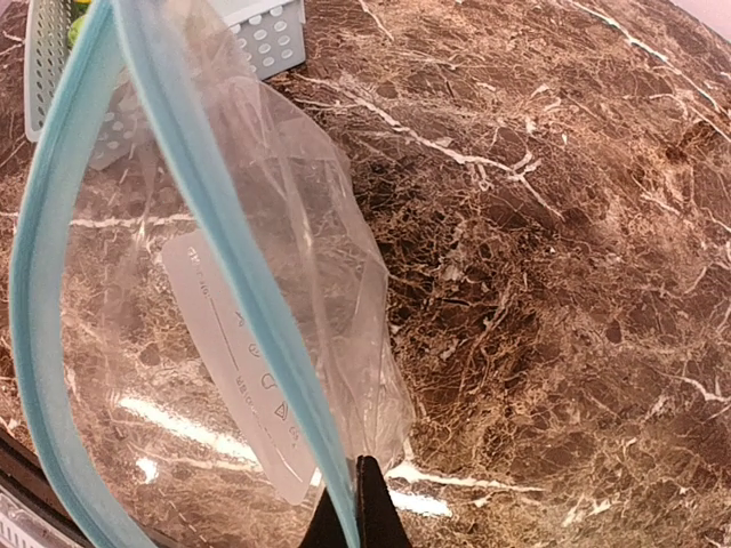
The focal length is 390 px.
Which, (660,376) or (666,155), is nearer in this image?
(660,376)

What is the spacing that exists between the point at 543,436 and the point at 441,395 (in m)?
0.081

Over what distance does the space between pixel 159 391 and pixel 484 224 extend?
0.250 meters

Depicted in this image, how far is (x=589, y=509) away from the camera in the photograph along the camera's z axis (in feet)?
0.719

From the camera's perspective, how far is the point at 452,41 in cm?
28.3

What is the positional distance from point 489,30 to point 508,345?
26.7 cm

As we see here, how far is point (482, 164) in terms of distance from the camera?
0.263 meters

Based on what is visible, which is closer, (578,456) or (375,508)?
(375,508)

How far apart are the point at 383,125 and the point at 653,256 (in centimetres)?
23.9

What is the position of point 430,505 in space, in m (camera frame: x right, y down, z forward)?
(0.049, 0.151, 0.224)

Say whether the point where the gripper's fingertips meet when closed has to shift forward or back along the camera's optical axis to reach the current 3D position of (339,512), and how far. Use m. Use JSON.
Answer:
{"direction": "back", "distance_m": 0.026}

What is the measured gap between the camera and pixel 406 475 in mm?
228

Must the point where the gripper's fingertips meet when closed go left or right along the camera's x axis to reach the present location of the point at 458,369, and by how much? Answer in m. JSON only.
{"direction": "right", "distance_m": 0.066}

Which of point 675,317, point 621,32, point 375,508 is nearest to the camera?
point 375,508

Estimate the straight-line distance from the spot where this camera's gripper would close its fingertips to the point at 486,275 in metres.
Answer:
0.186

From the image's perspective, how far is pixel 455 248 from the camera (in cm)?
25.3

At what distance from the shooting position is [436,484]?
22.7 centimetres

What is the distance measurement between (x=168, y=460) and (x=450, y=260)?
23.7 cm

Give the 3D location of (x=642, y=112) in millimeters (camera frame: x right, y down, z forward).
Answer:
(267, -151, 274)

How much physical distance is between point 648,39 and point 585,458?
16.83 inches

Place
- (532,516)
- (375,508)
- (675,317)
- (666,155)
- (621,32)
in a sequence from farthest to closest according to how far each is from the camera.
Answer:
(621,32) → (666,155) → (675,317) → (532,516) → (375,508)

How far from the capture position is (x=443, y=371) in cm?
23.9

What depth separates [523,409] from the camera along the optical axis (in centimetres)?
23.4

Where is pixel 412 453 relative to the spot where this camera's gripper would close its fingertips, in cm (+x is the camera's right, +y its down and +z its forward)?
(3.7, 6.2, 13.7)

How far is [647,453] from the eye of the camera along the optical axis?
22.5 centimetres

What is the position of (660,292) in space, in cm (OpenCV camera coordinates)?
(24.4, 1.4, 24.6)

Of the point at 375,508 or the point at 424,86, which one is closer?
the point at 375,508
